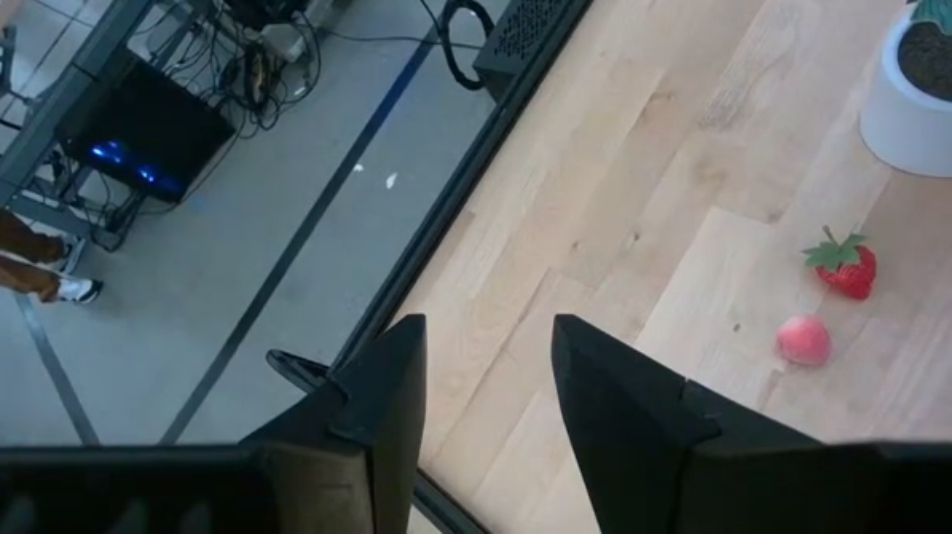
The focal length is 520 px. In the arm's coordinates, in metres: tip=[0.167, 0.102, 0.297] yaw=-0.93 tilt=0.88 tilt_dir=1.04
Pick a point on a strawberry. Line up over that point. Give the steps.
Strawberry: at (842, 267)
Where the gripper would land: (650, 450)
Error right in the picture ≈ 0.139 m
Error up in the picture ≈ 0.105 m
Picture right, in the arm's axes = (cos(yaw), sin(yaw)) = (cos(-0.93), sin(-0.93)) = (0.598, -0.802)
Picture up, in the arm's axes = (-sin(yaw), cos(yaw)) = (0.802, 0.598)
Move = error right * picture right + error up * picture up = 0.139 * (0.598, -0.802) + 0.105 * (0.802, 0.598) = (0.167, -0.049) m
Target = tip + move = (0.167, 0.102) + (0.167, -0.049) = (0.334, 0.053) m
Length of the move = sqrt(0.167^2 + (-0.049)^2) = 0.174 m
Lined up before moving (within 0.02 m)? 0.174 >= 0.02, so no
